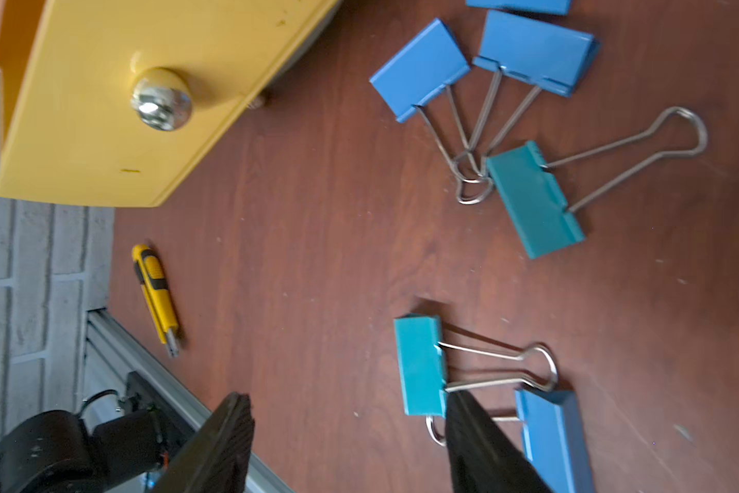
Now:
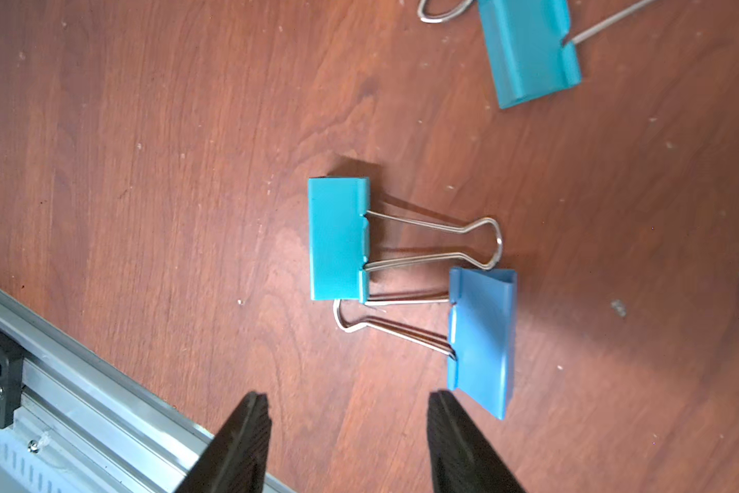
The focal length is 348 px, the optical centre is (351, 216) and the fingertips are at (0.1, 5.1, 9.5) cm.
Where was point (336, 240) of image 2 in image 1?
[420, 365]
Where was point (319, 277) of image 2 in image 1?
[410, 395]
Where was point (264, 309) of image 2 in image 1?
[374, 422]
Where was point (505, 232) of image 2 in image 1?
[557, 357]
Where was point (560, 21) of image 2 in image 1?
[558, 197]
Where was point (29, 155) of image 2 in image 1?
[220, 302]
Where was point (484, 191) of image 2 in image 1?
[532, 323]
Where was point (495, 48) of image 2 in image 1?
[512, 220]
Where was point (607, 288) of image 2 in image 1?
[665, 411]
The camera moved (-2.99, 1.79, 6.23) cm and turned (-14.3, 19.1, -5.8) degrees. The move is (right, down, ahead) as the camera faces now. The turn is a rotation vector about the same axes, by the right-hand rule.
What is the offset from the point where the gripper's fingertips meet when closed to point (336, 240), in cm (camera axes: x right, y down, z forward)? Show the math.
Same point in image 1: (420, 365)
Lens distortion: small
Without the rotation = (420, 365) rotated by (14.3, -19.1, 5.8) degrees = (292, 269)
Disparity in x = 292 − 336 = -44 px
Pixels from centre = 292 − 351 = -59 px
Depth = (focal length × move right − pixels from centre × move ahead) / disparity = (348 × (-2.99) − (-59) × 6.23) / (-44) = (-1040.52 − (-367.57)) / (-44) = -672.95 / (-44) = 15.3 cm
Right of the camera = (x − centre x) × depth / focal length = (336 − 351) × 15.3 / 348 = -0.7 cm
Down from the camera = (y − centre y) × depth / focal length = (240 − 216) × 15.3 / 348 = 1.1 cm
From the fingertips = (right, down, depth) − fingertips = (-0.7, 1.1, 15.3) − (0.1, 5.1, 9.5) = (-0.8, -4.0, 5.8) cm
Would the fingertips close on that exact spot? no
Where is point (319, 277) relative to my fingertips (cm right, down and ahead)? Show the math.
Same point in image 1: (410, 395)
Lens distortion: small
Without the rotation = (410, 395) rotated by (14.3, -19.1, 5.8) degrees = (280, 295)
Disparity in x = 280 − 319 = -39 px
Pixels from centre = 280 − 351 = -71 px
Depth = (focal length × move right − pixels from centre × move ahead) / disparity = (348 × (-2.99) − (-71) × 6.23) / (-39) = (-1040.52 − (-442.33)) / (-39) = -598.19 / (-39) = 15.3 cm
Right of the camera ≈ -1.4 cm
Down from the camera ≈ 2.5 cm
From the fingertips = (right, down, depth) − fingertips = (-1.4, 2.5, 15.3) − (0.1, 5.1, 9.5) = (-1.5, -2.6, 5.8) cm
Would the fingertips close on that exact spot? no
